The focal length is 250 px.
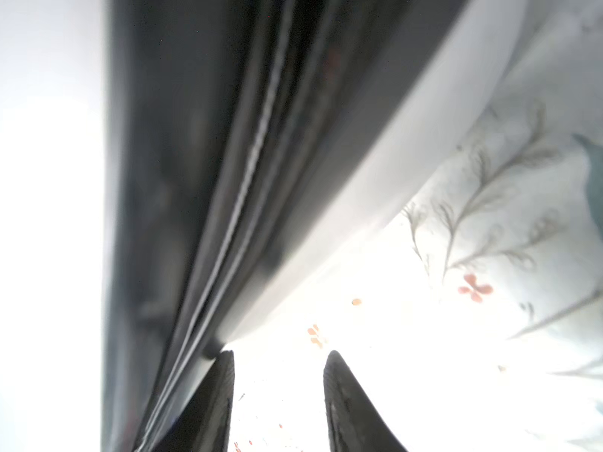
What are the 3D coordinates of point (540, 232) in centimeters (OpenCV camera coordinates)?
(8.6, 0.2, 10.1)

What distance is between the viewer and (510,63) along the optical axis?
0.098 m

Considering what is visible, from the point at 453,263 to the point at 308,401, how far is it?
0.524 feet

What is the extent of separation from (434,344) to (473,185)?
0.074 m

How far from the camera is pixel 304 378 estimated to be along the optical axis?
209 millimetres

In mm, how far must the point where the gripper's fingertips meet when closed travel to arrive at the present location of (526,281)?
100

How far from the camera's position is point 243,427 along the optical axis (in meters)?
0.306

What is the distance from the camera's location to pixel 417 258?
0.132 metres

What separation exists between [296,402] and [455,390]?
13.9 cm

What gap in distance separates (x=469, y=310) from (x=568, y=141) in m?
0.069

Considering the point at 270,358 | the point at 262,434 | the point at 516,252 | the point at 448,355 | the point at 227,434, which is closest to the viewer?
the point at 227,434

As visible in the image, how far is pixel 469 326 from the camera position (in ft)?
0.398

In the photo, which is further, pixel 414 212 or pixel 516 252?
pixel 414 212

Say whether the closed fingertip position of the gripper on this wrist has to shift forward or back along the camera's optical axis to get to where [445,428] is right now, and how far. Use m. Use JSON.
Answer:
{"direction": "forward", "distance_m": 0.041}

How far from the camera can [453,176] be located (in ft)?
0.381

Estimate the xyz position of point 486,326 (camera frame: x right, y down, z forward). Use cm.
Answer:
(7.8, 4.0, 11.7)

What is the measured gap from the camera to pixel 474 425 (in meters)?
0.126

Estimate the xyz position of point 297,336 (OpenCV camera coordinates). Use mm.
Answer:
(-4, 83, 208)

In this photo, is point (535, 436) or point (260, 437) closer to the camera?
point (535, 436)

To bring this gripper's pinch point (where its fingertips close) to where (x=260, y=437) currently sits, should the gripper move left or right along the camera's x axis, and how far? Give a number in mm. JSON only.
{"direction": "left", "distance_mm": 36}

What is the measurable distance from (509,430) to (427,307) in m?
0.052

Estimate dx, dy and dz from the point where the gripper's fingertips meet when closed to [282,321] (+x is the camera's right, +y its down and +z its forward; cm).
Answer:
(-0.8, 2.8, 12.4)

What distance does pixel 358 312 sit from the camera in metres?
0.162

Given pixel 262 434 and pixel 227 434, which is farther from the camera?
pixel 262 434

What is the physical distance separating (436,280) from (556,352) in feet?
0.142

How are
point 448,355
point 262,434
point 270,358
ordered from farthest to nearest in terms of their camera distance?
point 262,434
point 270,358
point 448,355

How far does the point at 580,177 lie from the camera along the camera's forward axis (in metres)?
0.092
